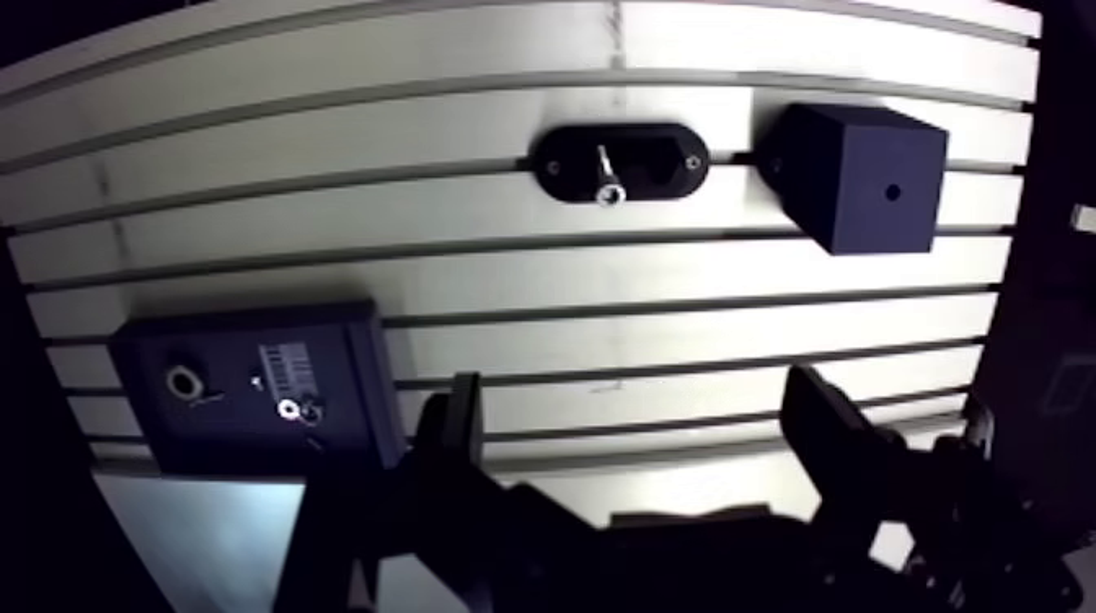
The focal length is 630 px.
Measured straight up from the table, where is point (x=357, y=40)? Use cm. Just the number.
0.0
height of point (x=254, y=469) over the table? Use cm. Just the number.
1.9
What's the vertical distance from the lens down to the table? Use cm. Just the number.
36.3
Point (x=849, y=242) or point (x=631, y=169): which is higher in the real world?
point (x=849, y=242)
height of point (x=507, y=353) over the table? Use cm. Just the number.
0.0
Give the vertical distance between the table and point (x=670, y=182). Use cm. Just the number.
1.6
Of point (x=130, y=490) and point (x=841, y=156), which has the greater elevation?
point (x=841, y=156)
